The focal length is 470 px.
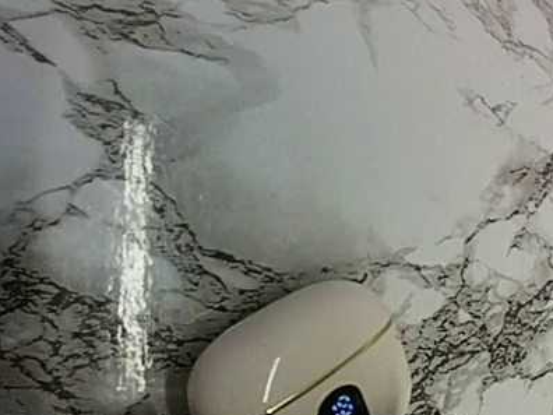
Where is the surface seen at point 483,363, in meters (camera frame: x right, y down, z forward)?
(0.073, 0.056, 0.150)

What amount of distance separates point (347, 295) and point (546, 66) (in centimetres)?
16.8

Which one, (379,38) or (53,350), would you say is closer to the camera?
(53,350)

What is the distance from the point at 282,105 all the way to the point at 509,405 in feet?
0.46

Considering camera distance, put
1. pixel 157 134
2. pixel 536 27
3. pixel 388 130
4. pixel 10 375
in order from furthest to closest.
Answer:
pixel 536 27, pixel 388 130, pixel 157 134, pixel 10 375

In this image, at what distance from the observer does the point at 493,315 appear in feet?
0.51

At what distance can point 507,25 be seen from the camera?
181 millimetres

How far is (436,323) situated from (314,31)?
9.7 centimetres

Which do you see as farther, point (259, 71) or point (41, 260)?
point (259, 71)

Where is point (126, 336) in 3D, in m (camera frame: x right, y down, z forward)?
(-0.033, 0.028, 0.099)

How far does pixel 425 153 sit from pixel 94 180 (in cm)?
10.0

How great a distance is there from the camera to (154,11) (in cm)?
10.9

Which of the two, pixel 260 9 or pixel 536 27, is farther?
pixel 536 27

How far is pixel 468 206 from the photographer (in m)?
0.15

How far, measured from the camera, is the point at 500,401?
153 millimetres

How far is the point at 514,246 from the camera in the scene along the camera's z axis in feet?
0.54

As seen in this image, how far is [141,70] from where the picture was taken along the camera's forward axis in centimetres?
10.7

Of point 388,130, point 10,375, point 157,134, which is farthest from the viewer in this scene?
point 388,130

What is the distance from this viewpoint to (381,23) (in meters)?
0.14

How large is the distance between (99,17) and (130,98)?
22 millimetres

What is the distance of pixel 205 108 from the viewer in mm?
113

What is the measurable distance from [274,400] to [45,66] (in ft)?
0.29

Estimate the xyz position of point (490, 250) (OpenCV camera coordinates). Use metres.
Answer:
(0.077, 0.016, 0.157)
